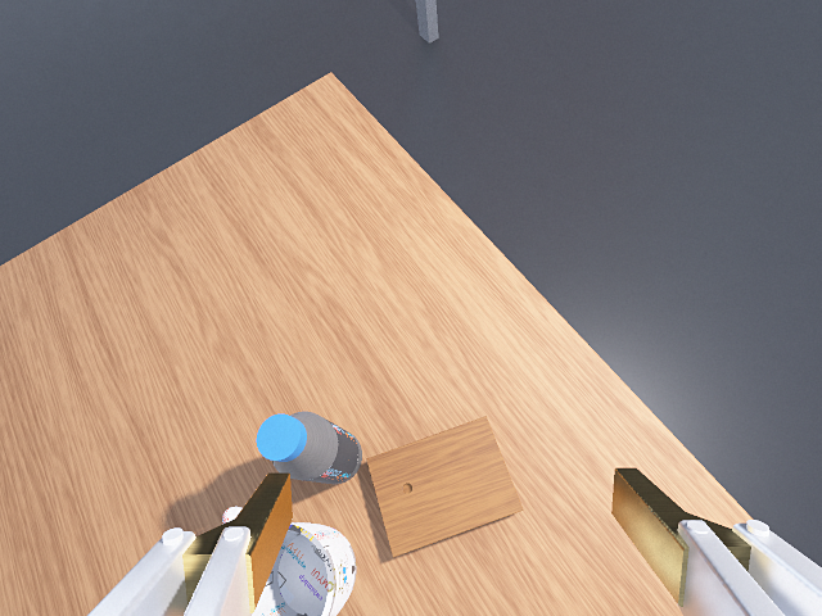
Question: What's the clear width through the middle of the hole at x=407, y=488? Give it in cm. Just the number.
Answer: 0.9

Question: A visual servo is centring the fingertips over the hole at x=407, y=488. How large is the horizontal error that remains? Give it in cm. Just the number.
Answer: 4.9

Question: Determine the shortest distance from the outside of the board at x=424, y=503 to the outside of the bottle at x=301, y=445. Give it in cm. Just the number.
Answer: 0.7

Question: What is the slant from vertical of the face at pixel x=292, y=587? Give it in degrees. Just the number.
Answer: 90

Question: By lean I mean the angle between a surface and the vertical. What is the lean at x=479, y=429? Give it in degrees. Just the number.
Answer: 90

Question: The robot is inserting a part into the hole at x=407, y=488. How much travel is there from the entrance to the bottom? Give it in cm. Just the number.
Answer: 0.3

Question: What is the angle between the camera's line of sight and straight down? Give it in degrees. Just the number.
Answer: 24

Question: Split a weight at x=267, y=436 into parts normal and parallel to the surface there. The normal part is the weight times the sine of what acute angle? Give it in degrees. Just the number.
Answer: 90

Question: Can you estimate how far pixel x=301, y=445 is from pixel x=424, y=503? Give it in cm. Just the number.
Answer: 14.4

